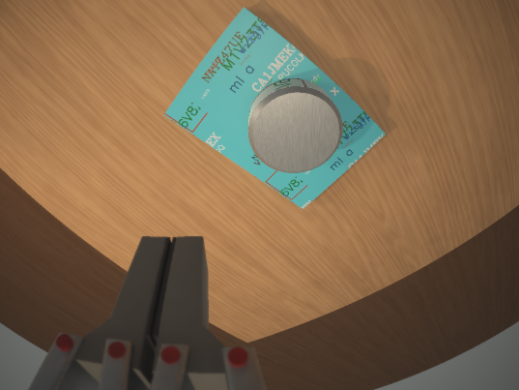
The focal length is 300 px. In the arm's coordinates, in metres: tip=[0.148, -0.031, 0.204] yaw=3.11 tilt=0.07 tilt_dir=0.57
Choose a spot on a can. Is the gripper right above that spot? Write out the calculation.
Can: pixel (294, 126)
Where the gripper would land: (224, 86)
Error right in the picture ≈ 0.062 m
Error up in the picture ≈ -0.024 m
Picture right, in the arm's axes = (cos(yaw), sin(yaw)) = (cos(3.11), sin(3.11)) = (-1.000, 0.032)
Picture up, in the arm's axes = (-sin(yaw), cos(yaw)) = (-0.032, -1.000)
Move = error right × picture right + error up × picture up = 0.062 × (-1.000, 0.032) + (-0.024) × (-0.032, -1.000) = (-0.061, 0.026) m
New position = tip + move = (0.148, -0.031) + (-0.061, 0.026) = (0.087, -0.005) m
Length of the move = √((-0.061)² + 0.026²) = 0.066 m
Lined up (within 0.02 m)? 0.066 ≥ 0.02, so no
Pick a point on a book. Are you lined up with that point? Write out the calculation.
Book: pixel (234, 94)
Where the gripper would land: (224, 86)
Error right in the picture ≈ 0.009 m
Error up in the picture ≈ -0.007 m
Picture right, in the arm's axes = (cos(yaw), sin(yaw)) = (cos(3.11), sin(3.11)) = (-1.000, 0.032)
Picture up, in the arm's axes = (-sin(yaw), cos(yaw)) = (-0.032, -1.000)
Move = error right × picture right + error up × picture up = 0.009 × (-1.000, 0.032) + (-0.007) × (-0.032, -1.000) = (-0.009, 0.007) m
New position = tip + move = (0.148, -0.031) + (-0.009, 0.007) = (0.139, -0.024) m
Length of the move = √((-0.009)² + 0.007²) = 0.011 m
Lined up (within 0.02 m)? 0.011 < 0.02, so yes
